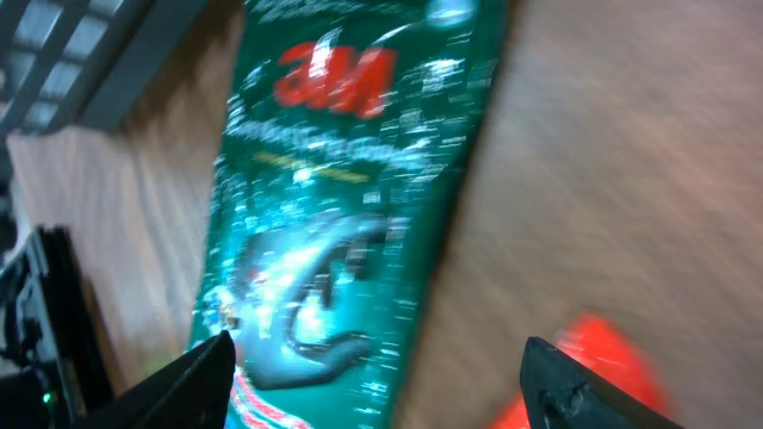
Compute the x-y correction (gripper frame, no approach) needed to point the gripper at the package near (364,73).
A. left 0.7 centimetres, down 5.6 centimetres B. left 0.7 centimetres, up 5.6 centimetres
B

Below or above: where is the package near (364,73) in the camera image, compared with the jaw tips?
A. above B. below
A

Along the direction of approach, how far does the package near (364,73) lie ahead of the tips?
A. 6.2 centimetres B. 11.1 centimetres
B

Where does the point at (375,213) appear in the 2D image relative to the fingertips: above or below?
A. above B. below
A

